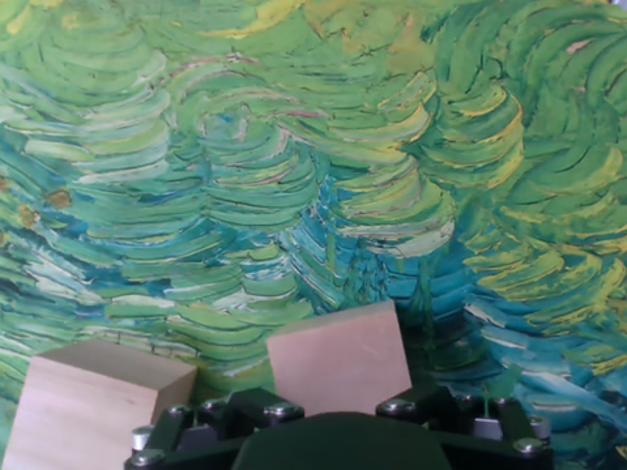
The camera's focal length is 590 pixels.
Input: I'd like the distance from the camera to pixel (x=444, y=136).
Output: about 31.2 cm
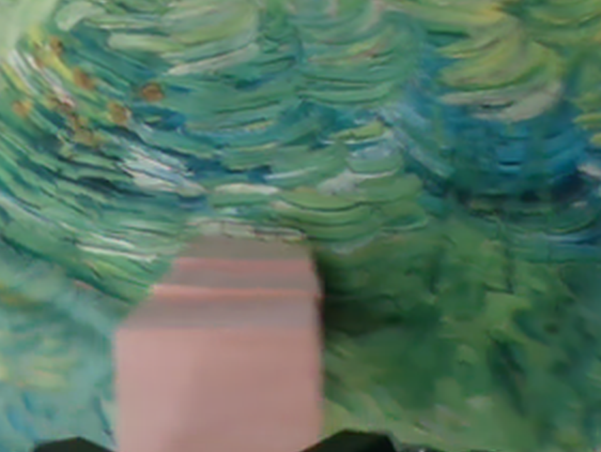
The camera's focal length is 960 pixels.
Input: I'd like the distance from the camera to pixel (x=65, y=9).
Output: about 49.5 cm
